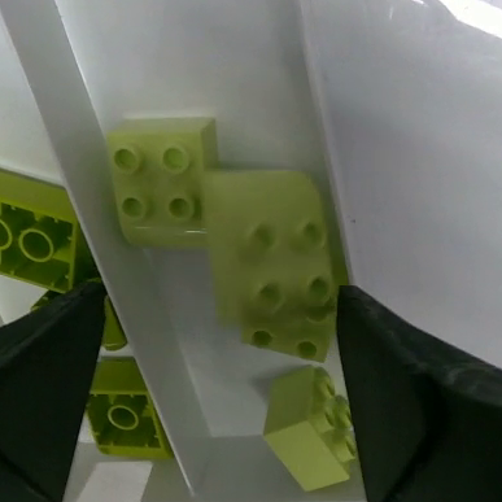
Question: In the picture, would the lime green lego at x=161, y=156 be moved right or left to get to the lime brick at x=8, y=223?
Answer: left

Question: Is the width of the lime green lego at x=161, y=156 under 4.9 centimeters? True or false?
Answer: true

